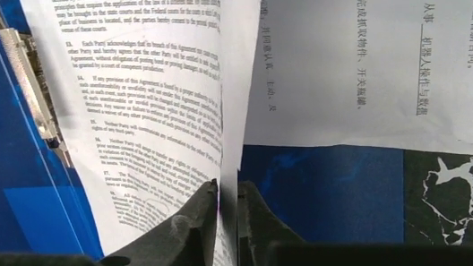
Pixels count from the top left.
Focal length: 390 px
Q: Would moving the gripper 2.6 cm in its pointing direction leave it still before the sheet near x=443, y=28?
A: yep
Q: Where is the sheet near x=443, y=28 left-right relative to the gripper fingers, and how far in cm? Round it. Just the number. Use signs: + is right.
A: +9
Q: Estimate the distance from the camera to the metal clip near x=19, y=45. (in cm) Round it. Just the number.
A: 23
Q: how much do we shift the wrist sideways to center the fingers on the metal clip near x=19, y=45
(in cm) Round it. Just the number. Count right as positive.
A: -12
